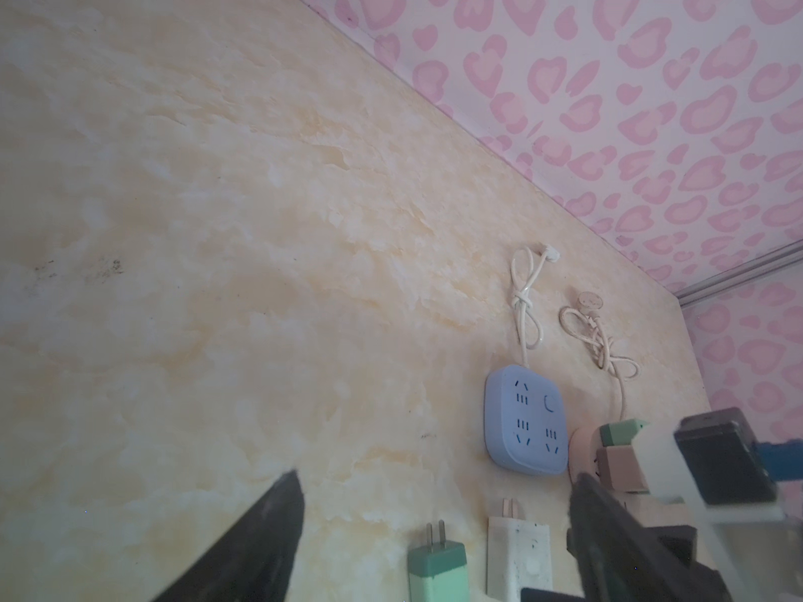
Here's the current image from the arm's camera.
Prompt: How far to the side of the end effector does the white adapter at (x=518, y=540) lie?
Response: Approximately 7.6 centimeters right.

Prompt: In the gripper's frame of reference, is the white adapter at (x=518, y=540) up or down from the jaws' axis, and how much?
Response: Move the gripper 21.5 centimeters down.

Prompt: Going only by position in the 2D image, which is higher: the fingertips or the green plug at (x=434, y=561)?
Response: In the 2D image, the fingertips appear higher than the green plug at (x=434, y=561).

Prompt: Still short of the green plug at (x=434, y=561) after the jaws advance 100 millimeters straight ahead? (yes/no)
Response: No.

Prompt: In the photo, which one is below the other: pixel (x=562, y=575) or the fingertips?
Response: In the photo, pixel (x=562, y=575) is below the fingertips.

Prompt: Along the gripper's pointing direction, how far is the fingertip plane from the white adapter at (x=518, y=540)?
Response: Around 11.1 centimeters forward.

